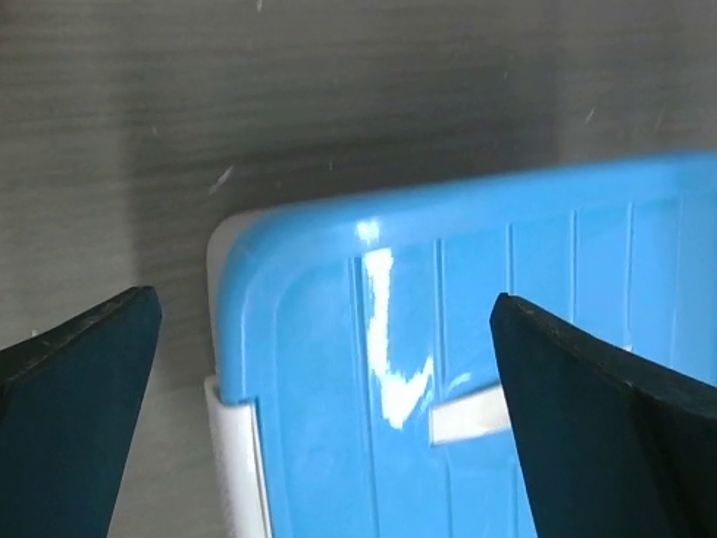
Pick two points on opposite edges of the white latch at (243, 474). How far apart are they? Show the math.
Real size ≈ 2.0 cm
Edges: (219, 478), (263, 471)
Apparent size = √((263 - 219)² + (478 - 471)²) = 45 px
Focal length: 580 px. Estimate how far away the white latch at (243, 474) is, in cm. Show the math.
Depth = focal length × real size / apparent size = 580 × 2.0 / 45 = 25.8 cm
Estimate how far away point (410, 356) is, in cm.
27.2
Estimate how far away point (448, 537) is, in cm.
29.8
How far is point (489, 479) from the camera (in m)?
0.304
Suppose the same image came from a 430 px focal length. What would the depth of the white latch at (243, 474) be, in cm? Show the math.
Depth = focal length × real size / apparent size = 430 × 2.0 / 45 = 19.1 cm
